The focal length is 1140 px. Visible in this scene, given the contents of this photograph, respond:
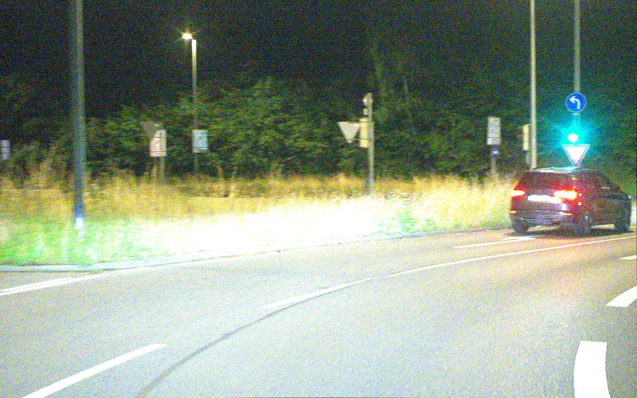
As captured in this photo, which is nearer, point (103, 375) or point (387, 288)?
point (103, 375)

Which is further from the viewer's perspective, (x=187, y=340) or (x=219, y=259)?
(x=219, y=259)

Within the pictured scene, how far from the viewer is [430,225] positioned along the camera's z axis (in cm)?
2518

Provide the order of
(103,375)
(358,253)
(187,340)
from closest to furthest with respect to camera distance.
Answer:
(103,375), (187,340), (358,253)

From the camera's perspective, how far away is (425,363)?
927cm

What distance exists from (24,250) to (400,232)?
9953 millimetres

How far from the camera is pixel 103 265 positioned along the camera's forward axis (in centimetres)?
1573

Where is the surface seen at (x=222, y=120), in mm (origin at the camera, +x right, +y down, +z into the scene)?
(-6581, -5196, 79452)

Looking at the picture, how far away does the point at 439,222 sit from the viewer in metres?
25.3

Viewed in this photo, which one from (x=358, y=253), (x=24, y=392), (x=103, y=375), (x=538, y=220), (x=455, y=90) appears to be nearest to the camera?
(x=24, y=392)

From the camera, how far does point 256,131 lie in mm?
76167

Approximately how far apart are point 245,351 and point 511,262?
10.1 metres

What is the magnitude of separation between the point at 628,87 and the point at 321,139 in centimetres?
2016

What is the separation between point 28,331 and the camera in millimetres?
10337

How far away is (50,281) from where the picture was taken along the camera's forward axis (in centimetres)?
1456

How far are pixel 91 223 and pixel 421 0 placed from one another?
53293 mm

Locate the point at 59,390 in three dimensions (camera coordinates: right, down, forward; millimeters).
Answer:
(-1727, 1309, 7652)

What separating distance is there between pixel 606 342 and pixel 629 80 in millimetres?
54329

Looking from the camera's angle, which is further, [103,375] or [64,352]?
[64,352]

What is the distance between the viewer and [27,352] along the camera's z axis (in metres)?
9.17

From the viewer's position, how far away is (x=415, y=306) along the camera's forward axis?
12967 mm

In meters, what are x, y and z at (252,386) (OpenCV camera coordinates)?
(-0.45, 1.35, 8.01)

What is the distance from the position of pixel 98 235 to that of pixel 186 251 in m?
1.64
